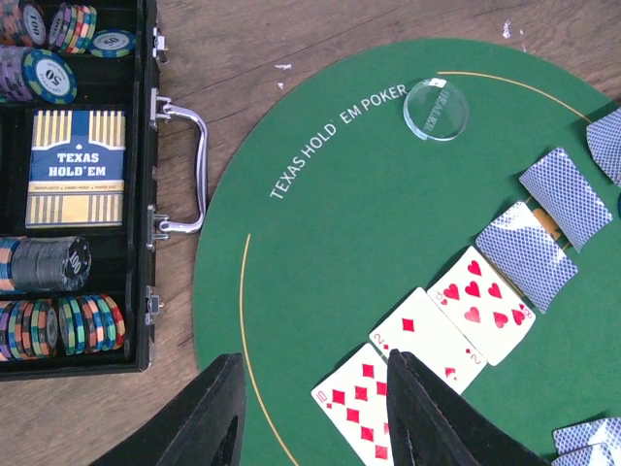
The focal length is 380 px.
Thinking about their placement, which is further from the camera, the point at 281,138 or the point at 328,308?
the point at 281,138

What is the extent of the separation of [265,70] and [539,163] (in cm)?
26.9

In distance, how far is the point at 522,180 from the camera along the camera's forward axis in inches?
13.67

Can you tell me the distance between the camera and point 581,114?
376 mm

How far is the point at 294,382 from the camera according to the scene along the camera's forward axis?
0.968 ft

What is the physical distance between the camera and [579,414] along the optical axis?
321 millimetres

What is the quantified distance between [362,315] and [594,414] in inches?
8.65

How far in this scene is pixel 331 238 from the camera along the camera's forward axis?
319mm

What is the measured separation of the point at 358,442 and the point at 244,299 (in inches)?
5.56

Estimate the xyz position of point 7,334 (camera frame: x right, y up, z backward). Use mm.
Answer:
(-195, -62, -239)

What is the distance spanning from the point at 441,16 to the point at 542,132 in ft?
0.503

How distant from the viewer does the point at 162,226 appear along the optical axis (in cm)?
28.3

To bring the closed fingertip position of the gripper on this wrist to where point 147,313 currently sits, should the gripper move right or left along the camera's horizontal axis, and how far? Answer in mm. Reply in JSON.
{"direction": "left", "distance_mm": 117}

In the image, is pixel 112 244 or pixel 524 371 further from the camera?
pixel 524 371

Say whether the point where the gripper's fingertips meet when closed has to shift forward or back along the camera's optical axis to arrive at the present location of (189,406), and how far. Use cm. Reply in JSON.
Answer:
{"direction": "back", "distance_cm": 3.0}

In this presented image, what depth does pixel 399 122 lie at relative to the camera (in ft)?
1.140

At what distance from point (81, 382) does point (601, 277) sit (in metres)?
0.448

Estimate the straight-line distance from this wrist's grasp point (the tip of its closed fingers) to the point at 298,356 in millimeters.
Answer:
213

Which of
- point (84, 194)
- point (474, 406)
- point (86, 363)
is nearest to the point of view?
point (86, 363)

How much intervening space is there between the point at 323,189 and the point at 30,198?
0.221 meters

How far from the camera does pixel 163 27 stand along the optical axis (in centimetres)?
33.8

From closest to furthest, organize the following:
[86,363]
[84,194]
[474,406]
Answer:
1. [86,363]
2. [84,194]
3. [474,406]

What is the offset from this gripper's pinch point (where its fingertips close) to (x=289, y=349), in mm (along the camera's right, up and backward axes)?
(-20, -55, -204)

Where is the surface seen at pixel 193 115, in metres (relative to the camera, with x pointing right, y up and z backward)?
(-0.099, 0.099, -0.310)

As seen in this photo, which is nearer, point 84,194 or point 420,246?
point 84,194

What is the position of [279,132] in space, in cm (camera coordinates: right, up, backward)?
(-3.0, 9.0, -33.1)

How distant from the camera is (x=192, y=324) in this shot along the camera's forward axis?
29.5 centimetres
